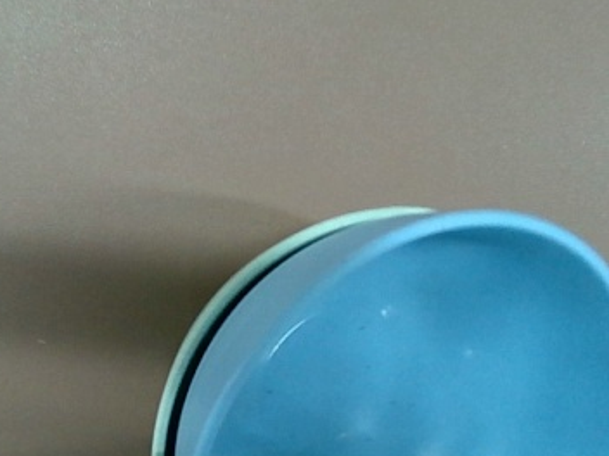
**Question:** How far apart are the spot at (357, 244) and the spot at (355, 173) in real space, point to point in metres? Just the number.
**Answer:** 0.076

**Question:** How far apart are the spot at (66, 187) and the spot at (509, 270) in real space, point to point in metres? Just the number.
**Answer:** 0.134

**Question:** How far apart are the spot at (379, 123) and the spot at (87, 394) in real space, point to point in metres? Just the number.
**Answer:** 0.134

**Question:** How much extra distance from the camera does the spot at (121, 422) have compared with the spot at (357, 244) in metres? Just the number.
**Answer:** 0.062

